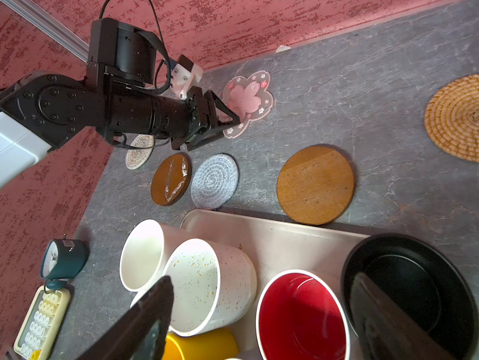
If the box drawn around the red-inside cup at pixel [302, 316] is expanded until it covers the black cup at pixel [424, 278] too, which vertical edge of the box stays where it was, the left or right one?
Left
If the arm picks up the red-inside cup at pixel [302, 316] and sets it down on the black cup at pixel [424, 278], is its sideways motion in the image leftward?
No
